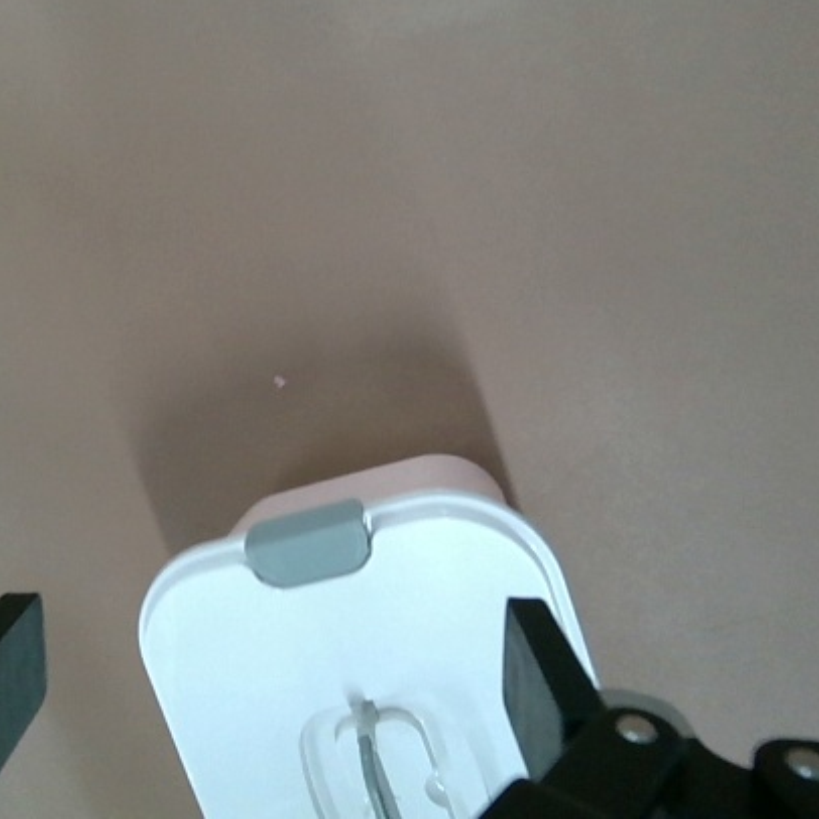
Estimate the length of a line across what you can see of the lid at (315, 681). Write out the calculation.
Physical size ≈ 23.6 cm
Edge pixels: (165, 717), (576, 619)
Size in pixels = sqrt((576 - 165)^2 + (717 - 619)^2) = 423 px
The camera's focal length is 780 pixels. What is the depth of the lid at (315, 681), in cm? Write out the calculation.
Depth = focal length * physical size / size in pixels = 780 * 23.6 / 423 = 43.5 cm
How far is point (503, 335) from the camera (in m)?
0.522
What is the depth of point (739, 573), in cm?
53.0
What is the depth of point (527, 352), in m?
0.522
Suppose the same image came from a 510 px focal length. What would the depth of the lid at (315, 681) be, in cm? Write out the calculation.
Depth = focal length * physical size / size in pixels = 510 * 23.6 / 423 = 28.5 cm
